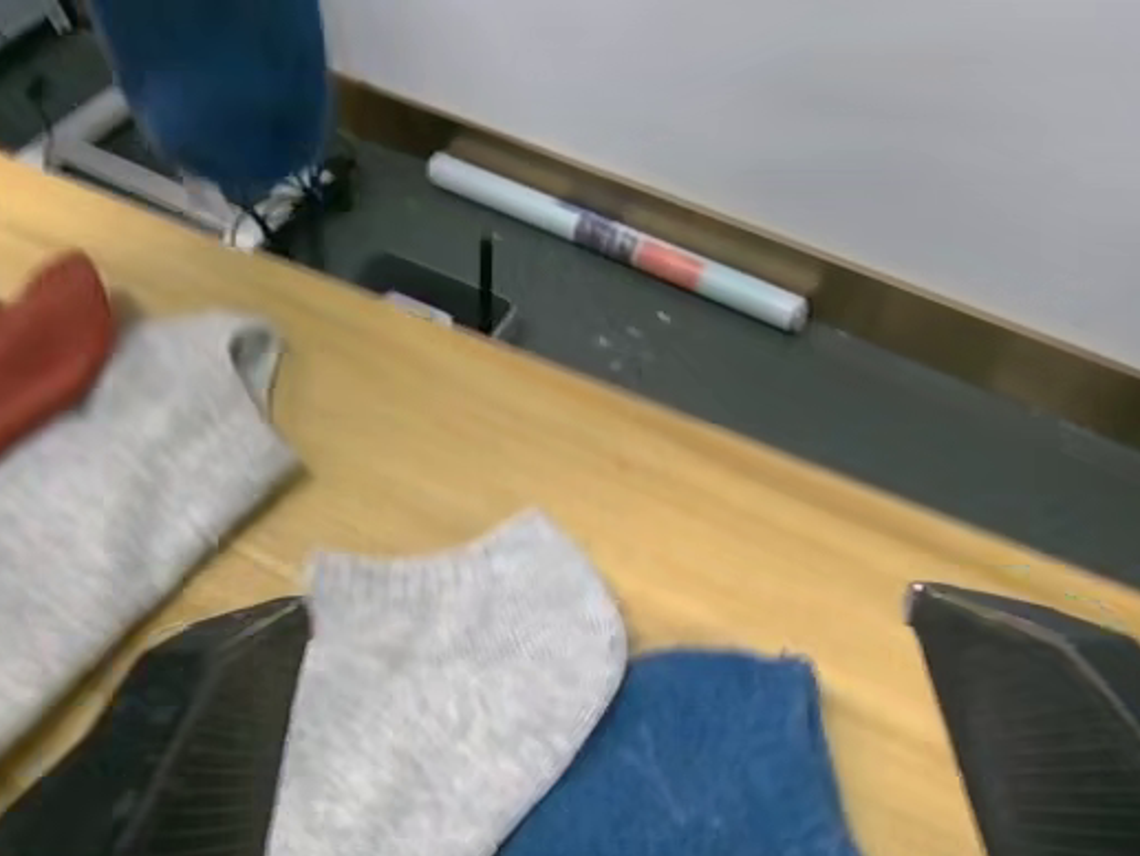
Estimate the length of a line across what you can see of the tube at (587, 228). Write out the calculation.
Real size: about 58.4 cm
Opposite edges: (429, 162), (806, 319)
Size in the image = sqrt((806 - 429)^2 + (319 - 162)^2) = 408 px
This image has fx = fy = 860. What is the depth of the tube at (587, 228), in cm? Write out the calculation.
Distance from the camera = focal length * real size / size in the image = 860 * 58.4 / 408 = 123.1 cm
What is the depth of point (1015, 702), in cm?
8.2
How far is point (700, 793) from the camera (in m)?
0.20
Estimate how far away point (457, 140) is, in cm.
126.3
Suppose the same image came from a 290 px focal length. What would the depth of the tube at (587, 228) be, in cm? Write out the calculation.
Distance from the camera = focal length * real size / size in the image = 290 * 58.4 / 408 = 41.5 cm
